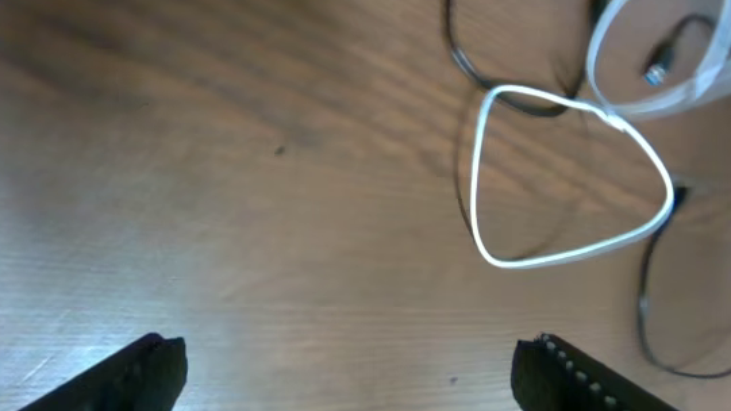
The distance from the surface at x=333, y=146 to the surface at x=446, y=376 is seventeen centimetres.
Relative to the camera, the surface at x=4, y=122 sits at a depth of fourteen centimetres.
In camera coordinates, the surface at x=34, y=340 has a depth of sixteen centimetres.
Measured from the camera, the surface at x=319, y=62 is twenty centimetres away.
